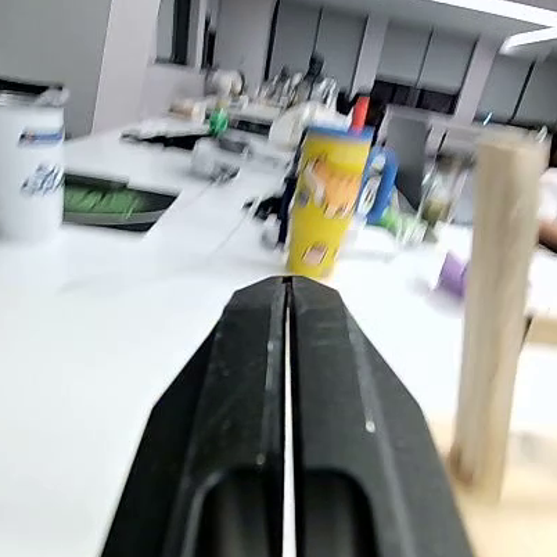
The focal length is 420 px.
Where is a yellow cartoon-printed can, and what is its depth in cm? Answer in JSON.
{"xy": [333, 154], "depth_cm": 49.4}
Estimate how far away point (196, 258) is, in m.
0.56
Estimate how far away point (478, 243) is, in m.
0.23
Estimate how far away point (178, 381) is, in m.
0.07
